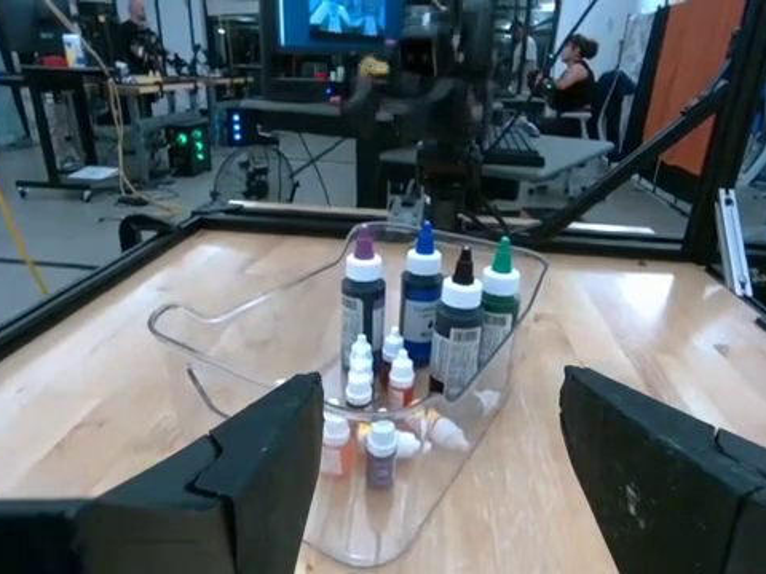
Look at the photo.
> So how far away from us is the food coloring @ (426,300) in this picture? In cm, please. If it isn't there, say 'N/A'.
Approx. 36.4 cm.
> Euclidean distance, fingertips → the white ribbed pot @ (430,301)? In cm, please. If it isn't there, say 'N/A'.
N/A
